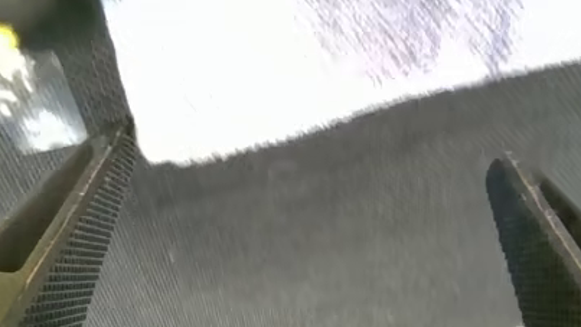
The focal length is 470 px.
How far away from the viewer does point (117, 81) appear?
0.109 meters

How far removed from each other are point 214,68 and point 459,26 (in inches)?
2.51

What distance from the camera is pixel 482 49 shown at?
0.427ft

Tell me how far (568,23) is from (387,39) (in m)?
0.055

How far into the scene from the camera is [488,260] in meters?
0.185

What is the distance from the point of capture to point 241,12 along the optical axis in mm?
105

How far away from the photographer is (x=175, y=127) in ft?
0.377

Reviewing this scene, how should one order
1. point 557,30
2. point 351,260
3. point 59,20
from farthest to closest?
point 351,260 > point 557,30 > point 59,20

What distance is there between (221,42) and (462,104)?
0.252 ft

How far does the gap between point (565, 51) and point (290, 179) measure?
0.087 metres

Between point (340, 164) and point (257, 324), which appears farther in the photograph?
point (257, 324)

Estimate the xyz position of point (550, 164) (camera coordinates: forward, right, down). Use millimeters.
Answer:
(169, 91, 1)

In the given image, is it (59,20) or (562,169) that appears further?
(562,169)

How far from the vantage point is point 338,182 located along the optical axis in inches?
5.65

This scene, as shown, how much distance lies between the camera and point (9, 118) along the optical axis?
10.1 centimetres

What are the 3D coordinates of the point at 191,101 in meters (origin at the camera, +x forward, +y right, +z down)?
(0.112, -0.024, -0.015)

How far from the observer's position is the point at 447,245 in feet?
0.567

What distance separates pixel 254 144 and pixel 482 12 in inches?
2.65

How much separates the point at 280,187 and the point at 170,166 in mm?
33

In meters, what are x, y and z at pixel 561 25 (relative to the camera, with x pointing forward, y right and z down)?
(0.134, 0.074, -0.037)

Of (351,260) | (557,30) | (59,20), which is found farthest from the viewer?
(351,260)

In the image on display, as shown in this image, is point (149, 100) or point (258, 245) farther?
point (258, 245)

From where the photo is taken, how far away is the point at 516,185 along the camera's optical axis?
106 millimetres
